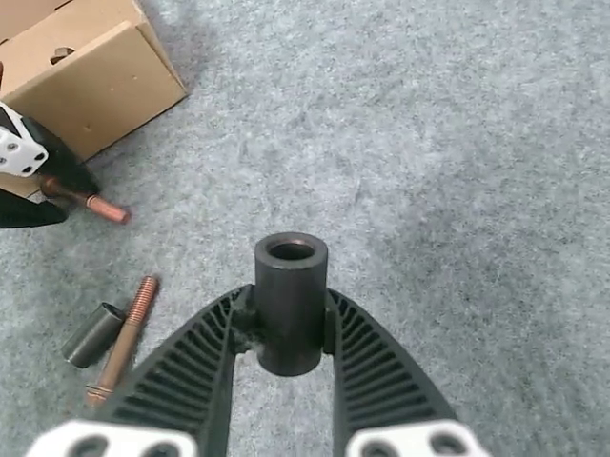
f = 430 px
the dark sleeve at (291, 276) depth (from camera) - 10.9 cm
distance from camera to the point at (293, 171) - 27.0 cm
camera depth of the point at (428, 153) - 25.5 cm
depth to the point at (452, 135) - 25.6 cm
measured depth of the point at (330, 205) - 25.6 cm
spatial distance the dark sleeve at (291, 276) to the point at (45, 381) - 22.2 cm
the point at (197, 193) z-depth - 28.0 cm
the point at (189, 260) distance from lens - 26.2 cm
